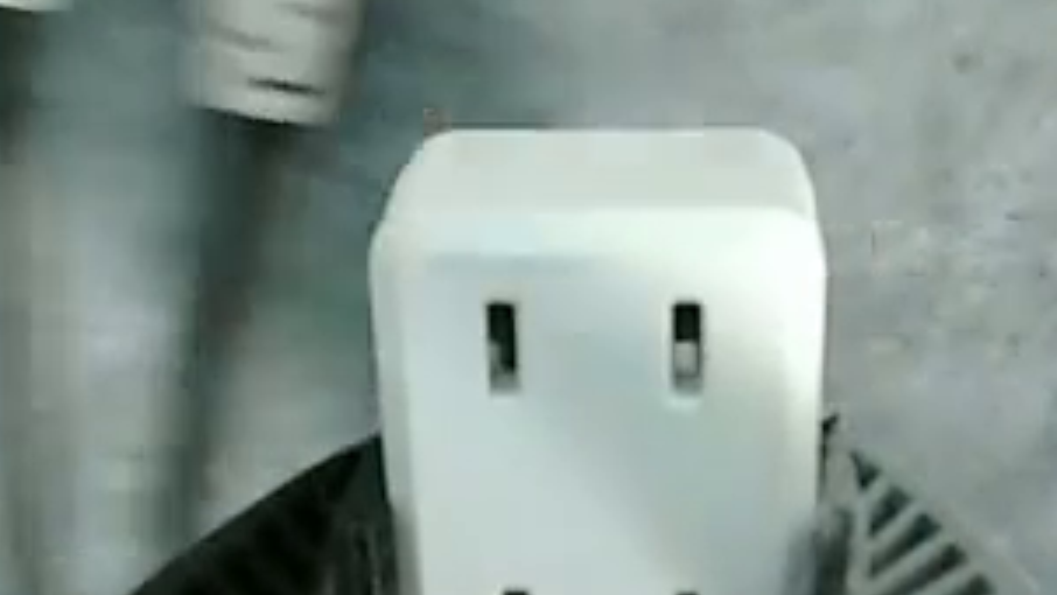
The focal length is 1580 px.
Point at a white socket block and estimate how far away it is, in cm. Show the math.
Position in the image: (593, 295)
Endpoints: (390, 486), (817, 486)
Span in the image = 817 - 390 = 427 px
Physical span ≈ 3.3 cm
Depth = focal length · physical span / span in the image = 1580 · 3.3 / 427 = 12.2 cm
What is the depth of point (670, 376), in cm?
11.7
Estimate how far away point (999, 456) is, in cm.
19.4
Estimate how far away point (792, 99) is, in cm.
18.4
